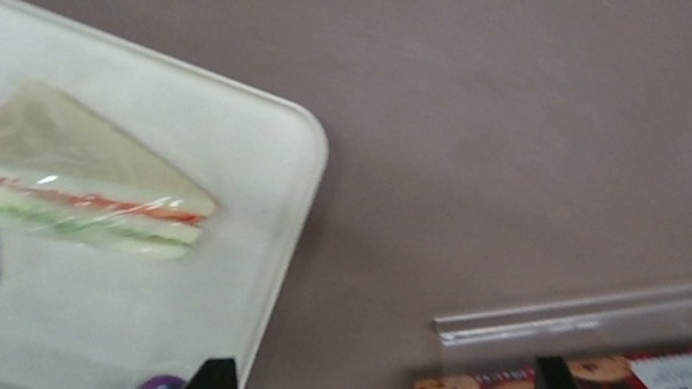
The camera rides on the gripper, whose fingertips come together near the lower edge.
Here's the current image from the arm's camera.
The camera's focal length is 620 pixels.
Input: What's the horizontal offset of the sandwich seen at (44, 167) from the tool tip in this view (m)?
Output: Left by 0.249 meters
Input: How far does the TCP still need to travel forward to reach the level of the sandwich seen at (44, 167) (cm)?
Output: 25.9 centimeters
